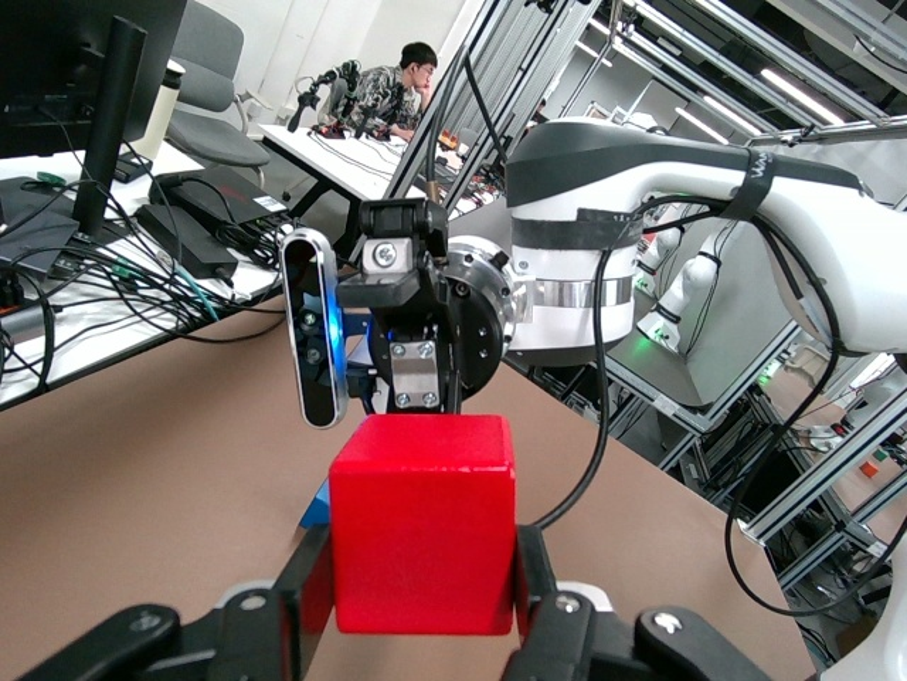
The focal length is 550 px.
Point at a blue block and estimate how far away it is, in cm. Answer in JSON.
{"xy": [316, 510], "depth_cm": 64.0}
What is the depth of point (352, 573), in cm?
14.2
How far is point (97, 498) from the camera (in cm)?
54.0
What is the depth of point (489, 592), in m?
0.142
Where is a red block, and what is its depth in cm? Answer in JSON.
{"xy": [423, 485], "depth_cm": 14.0}
